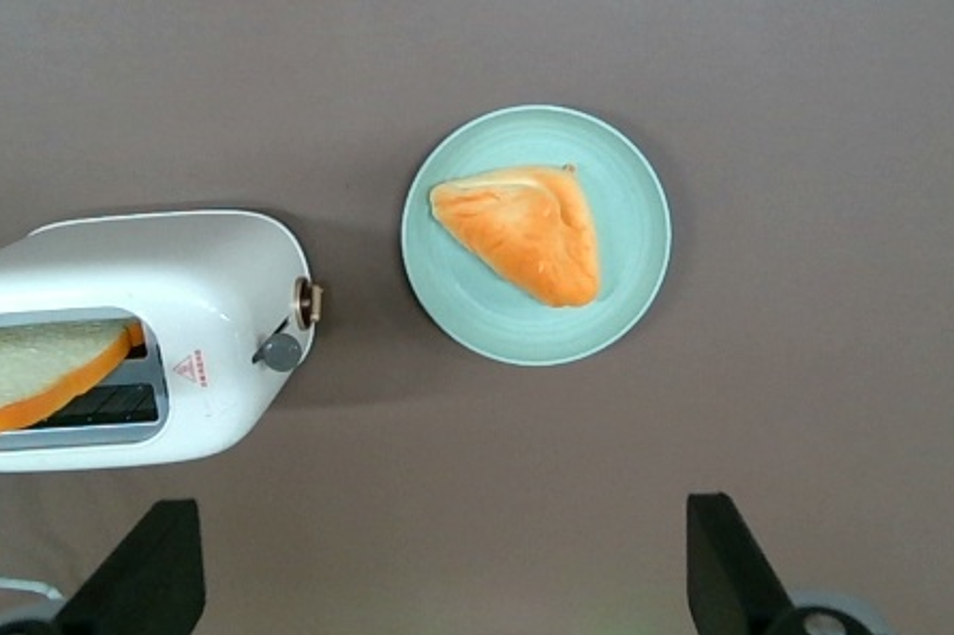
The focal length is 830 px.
Looking at this photo, which direction (right or left) should the gripper shift to avoid the cream-white toaster? Answer: right
Across the image, toward the cream-white toaster, which way does the small grey button need to go? Left or right? Answer: left
In the camera image, which side of the gripper is the orange pastry on: left or right? Answer: right
Moving the orange pastry toward the small grey button: up or down, as seen in the picture? Answer: down
